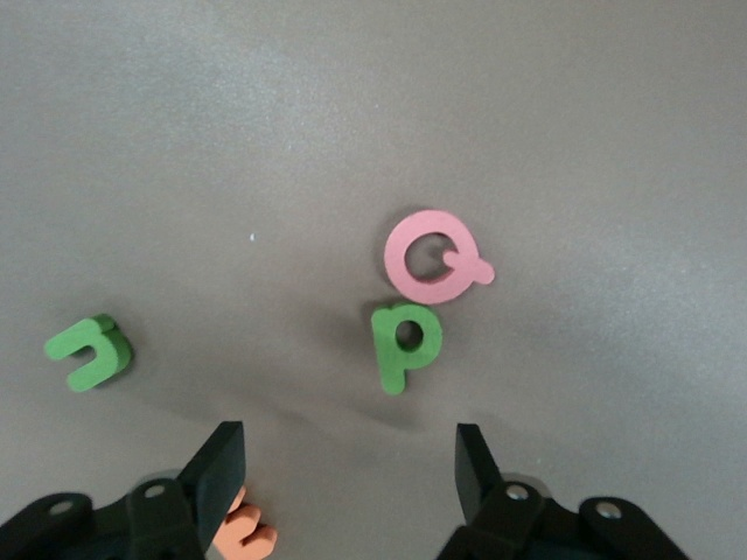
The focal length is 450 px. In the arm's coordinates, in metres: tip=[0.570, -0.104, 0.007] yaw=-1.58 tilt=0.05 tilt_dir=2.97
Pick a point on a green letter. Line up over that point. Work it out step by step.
Green letter: pixel (110, 352)
Spot straight below the gripper: (351, 435)
Gap right in the image ≈ -0.088 m
Gap up in the image ≈ 0.037 m
Image right, in the arm's axes = (cos(yaw), sin(yaw)) = (cos(-1.58), sin(-1.58)) = (-0.009, -1.000)
Image up, in the arm's axes = (-sin(yaw), cos(yaw)) = (1.000, -0.009)
Move = gap right × image right + gap up × image up = -0.088 × (-0.009, -1.000) + 0.037 × (1.000, -0.009) = (0.038, 0.088) m
New position = tip + move = (0.570, -0.104) + (0.038, 0.088) = (0.608, -0.016) m
Distance to move = √(0.038² + 0.088²) = 0.096 m
Lined up before moving (within 0.02 m)? 0.096 ≥ 0.02, so no
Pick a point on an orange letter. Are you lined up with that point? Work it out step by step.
Orange letter: pixel (244, 532)
Spot straight below the gripper: (351, 435)
Gap right in the image ≈ -0.043 m
Gap up in the image ≈ -0.038 m
Image right, in the arm's axes = (cos(yaw), sin(yaw)) = (cos(-1.58), sin(-1.58)) = (-0.009, -1.000)
Image up, in the arm's axes = (-sin(yaw), cos(yaw)) = (1.000, -0.009)
Move = gap right × image right + gap up × image up = -0.043 × (-0.009, -1.000) + (-0.038) × (1.000, -0.009) = (-0.038, 0.043) m
New position = tip + move = (0.570, -0.104) + (-0.038, 0.043) = (0.532, -0.061) m
Distance to move = √((-0.038)² + 0.043²) = 0.057 m
Lined up (within 0.02 m)? 0.057 ≥ 0.02, so no
